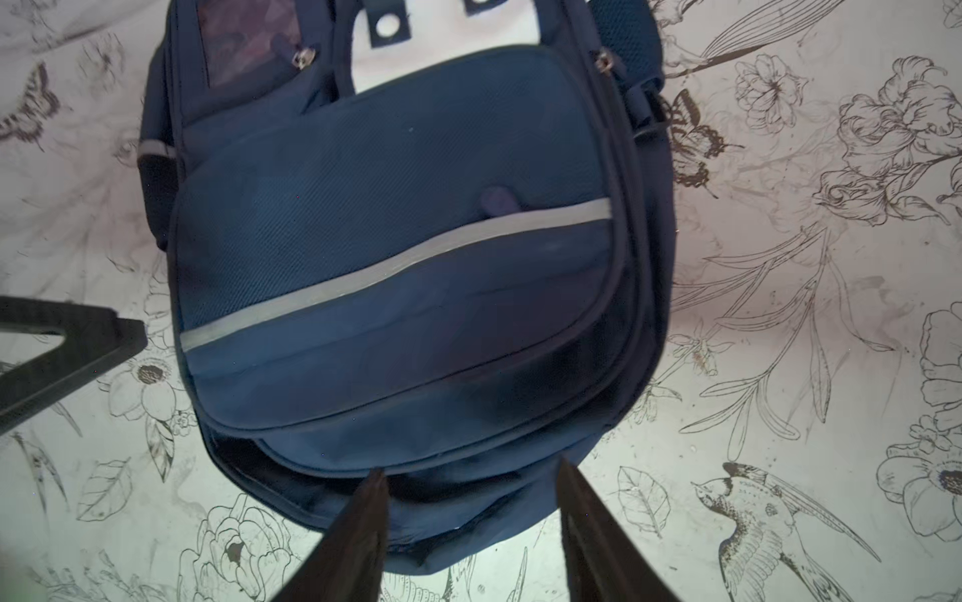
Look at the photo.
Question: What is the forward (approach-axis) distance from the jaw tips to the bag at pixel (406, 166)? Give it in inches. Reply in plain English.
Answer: The approach-axis offset between the TCP and the bag at pixel (406, 166) is 5 in.

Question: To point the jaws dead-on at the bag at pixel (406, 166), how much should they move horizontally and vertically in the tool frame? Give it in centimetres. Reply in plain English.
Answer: The sideways and vertical offset from the gripper's axis to the bag at pixel (406, 166) is 3 cm left and 6 cm up.

